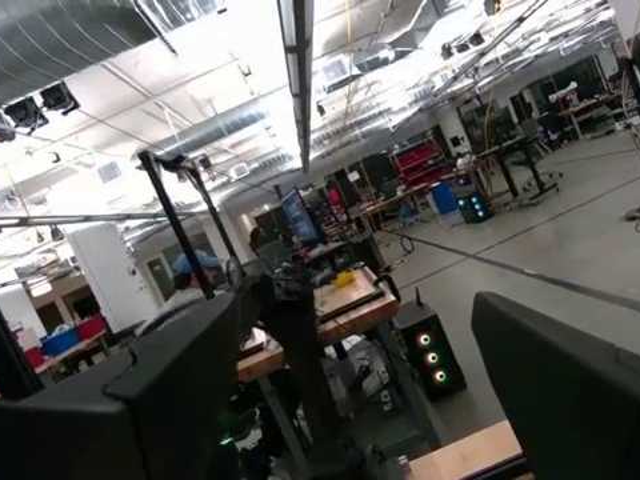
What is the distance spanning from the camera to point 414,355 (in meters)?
2.530

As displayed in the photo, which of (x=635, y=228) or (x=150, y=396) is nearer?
(x=150, y=396)

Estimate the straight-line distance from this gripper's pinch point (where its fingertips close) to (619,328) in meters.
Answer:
2.834

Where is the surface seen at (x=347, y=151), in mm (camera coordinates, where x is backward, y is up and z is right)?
(-5726, 1174, 364)

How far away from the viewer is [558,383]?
0.075 meters

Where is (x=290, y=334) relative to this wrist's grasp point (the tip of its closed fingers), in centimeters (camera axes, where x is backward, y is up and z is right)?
(-52.4, -11.9, -5.5)

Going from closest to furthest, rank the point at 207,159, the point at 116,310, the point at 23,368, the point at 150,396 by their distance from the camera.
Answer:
the point at 150,396, the point at 23,368, the point at 116,310, the point at 207,159

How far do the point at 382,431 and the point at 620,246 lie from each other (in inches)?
99.64

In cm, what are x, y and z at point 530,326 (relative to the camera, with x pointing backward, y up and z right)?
(-8.4, -1.7, 4.1)

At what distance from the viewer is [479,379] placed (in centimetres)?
250.1

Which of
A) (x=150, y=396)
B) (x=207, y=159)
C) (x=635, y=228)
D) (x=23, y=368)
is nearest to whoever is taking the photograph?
(x=150, y=396)

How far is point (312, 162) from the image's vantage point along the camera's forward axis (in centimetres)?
566.7

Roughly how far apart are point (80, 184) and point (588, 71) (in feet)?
21.672

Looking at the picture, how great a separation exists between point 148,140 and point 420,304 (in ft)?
12.999

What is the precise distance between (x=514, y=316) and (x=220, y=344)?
61 mm

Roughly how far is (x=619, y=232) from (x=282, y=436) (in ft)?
10.862

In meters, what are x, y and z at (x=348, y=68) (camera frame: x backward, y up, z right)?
(-5.396, 2.146, 0.361)

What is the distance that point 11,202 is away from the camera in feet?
15.252

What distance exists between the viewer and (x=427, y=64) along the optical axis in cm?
550.2

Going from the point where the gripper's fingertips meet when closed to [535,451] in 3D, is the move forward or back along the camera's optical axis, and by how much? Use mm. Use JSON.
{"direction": "back", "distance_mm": 26}

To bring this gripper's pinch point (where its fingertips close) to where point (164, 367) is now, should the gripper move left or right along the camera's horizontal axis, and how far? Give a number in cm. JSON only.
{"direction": "left", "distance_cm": 3.5}

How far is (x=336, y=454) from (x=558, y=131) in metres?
6.415

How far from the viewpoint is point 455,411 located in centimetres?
231.5

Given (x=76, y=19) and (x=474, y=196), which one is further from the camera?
(x=474, y=196)

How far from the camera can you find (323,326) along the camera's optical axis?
1.874m

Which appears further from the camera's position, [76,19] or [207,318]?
[76,19]

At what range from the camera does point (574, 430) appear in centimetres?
7.2
